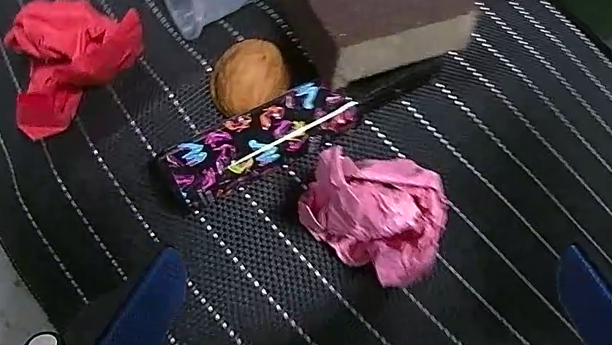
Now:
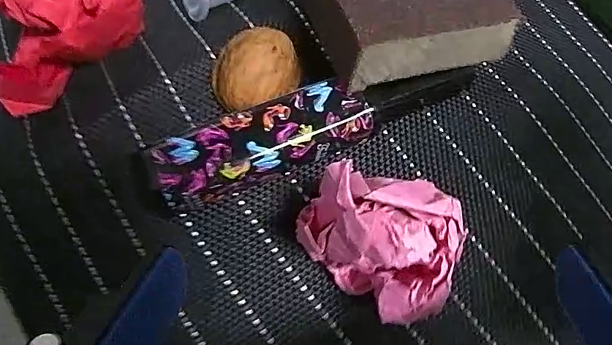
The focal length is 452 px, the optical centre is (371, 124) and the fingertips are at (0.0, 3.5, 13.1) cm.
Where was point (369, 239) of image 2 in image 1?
[361, 209]
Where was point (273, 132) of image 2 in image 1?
[271, 130]
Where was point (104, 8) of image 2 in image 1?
[109, 35]
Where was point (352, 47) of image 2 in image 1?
[331, 50]
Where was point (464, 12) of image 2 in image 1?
[428, 9]
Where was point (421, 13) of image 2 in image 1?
[390, 14]
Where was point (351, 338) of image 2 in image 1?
[355, 306]
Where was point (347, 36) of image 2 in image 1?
[326, 41]
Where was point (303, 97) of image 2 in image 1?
[293, 98]
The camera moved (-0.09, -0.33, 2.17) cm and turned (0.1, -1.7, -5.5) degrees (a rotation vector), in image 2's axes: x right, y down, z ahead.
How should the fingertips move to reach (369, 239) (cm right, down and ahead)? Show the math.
Match in image 1: (361, 209)
Lens distortion: small
Corrected for the turn = (361, 209) rotated by (-0.1, 1.7, 5.5) degrees = (366, 209)
Shift in y = 209 - 239 = -30 px
Pixels from centre = 209 - 124 = 85 px
Depth = (focal length · move down - pixels from centre · move ahead) / shift = (452 · (-0.33) - 85 · 2.17) / (-30) = (-149.16 - 184.45) / (-30) = -333.61 / (-30) = 11.1 cm
Right of the camera = (x - centre x) · depth / focal length = (369 - 371) · 11.1 / 452 = 0.0 cm
Down from the camera = (y - centre y) · depth / focal length = (239 - 124) · 11.1 / 452 = 2.8 cm
From the fingertips = (right, down, depth) - fingertips = (0.0, 2.8, 11.1) - (0.0, 3.5, 13.1) = (0.0, -0.7, -2.0) cm
Is that point where the fingertips would close? maybe
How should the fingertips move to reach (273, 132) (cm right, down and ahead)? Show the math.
Match in image 1: (271, 130)
Lens distortion: too large to triangulate
Estimated depth ≈ 14.1 cm
Right of the camera = (x - centre x) · depth / focal length = (273 - 371) · 14.1 / 452 = -3.1 cm
Down from the camera = (y - centre y) · depth / focal length = (132 - 124) · 14.1 / 452 = 0.2 cm
From the fingertips = (right, down, depth) - fingertips = (-3.1, 0.2, 14.1) - (0.0, 3.5, 13.1) = (-3.1, -3.3, 1.0) cm
Is that point where the fingertips would close? no
